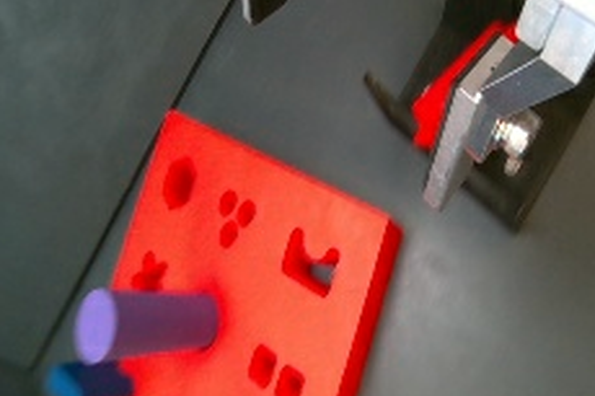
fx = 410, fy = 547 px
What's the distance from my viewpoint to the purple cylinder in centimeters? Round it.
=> ~24 cm
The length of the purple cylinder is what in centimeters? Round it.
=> ~10 cm
